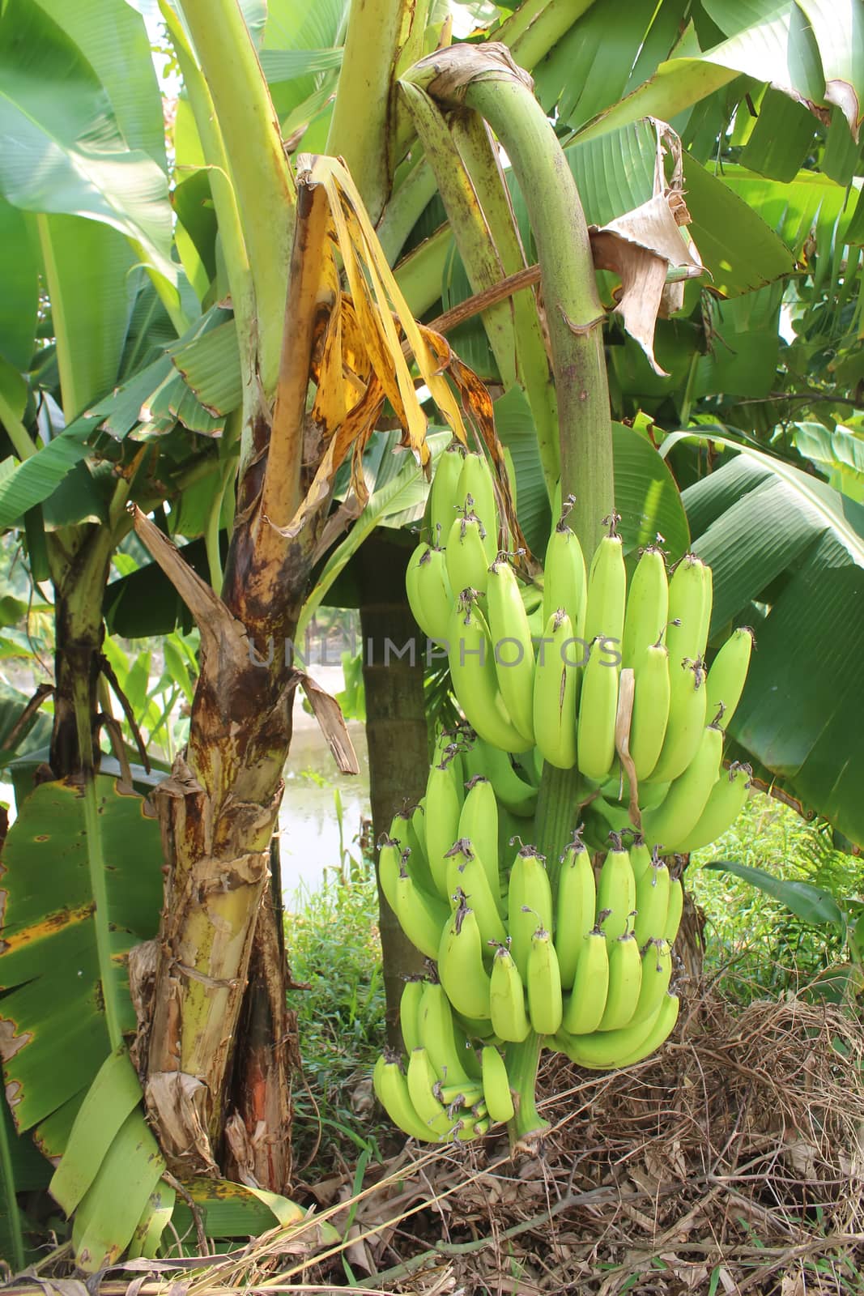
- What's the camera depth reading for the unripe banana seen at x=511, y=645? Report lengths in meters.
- 0.88 meters.
